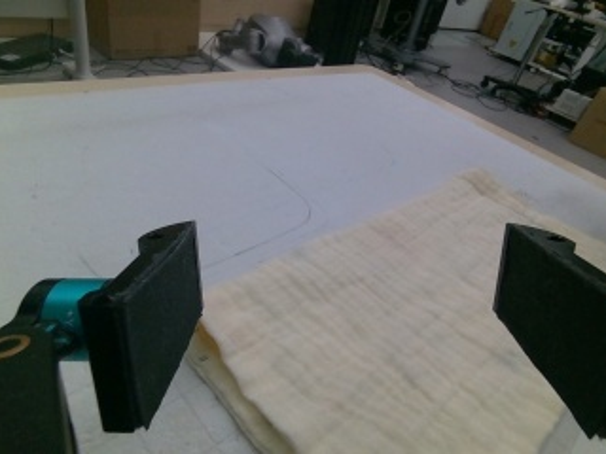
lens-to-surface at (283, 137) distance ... 37 cm
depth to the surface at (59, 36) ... 203 cm
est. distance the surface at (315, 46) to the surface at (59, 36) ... 168 cm
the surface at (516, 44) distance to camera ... 406 cm
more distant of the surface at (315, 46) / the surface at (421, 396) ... the surface at (315, 46)
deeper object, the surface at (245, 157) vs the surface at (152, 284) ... the surface at (245, 157)
